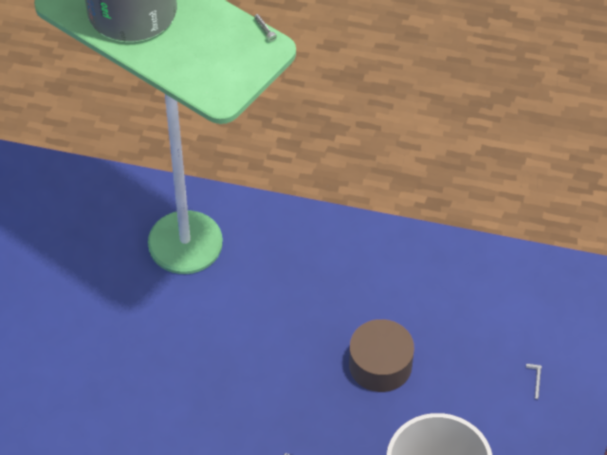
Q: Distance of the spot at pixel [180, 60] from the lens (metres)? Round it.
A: ~1.2 metres.
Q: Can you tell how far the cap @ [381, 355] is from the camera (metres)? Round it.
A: ~1.4 metres.
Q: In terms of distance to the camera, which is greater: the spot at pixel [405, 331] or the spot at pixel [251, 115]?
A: The spot at pixel [251, 115].
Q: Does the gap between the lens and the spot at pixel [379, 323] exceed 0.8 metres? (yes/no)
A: Yes.
